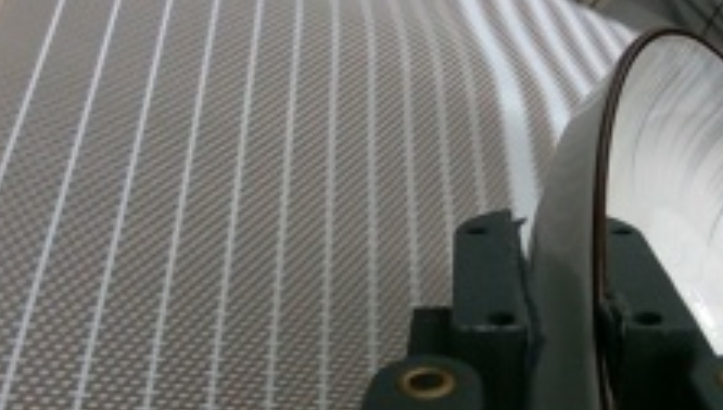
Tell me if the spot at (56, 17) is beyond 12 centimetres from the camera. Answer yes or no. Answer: Yes.
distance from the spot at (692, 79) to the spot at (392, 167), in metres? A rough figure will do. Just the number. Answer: 0.09
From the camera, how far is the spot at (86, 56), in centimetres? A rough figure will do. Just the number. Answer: 21
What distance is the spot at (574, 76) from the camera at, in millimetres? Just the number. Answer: 305
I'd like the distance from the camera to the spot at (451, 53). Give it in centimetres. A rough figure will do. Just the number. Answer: 27
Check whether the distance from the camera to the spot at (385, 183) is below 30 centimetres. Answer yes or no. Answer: Yes.
